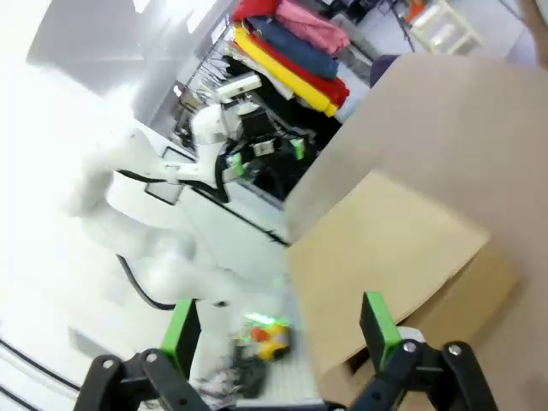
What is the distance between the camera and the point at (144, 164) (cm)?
67.0 cm
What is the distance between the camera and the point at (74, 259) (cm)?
182.3 cm
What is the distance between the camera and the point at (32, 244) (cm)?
169.1 cm
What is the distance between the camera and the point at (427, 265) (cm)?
24.6 cm
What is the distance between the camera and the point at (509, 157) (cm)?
30.3 cm
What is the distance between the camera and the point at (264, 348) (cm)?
75.9 cm
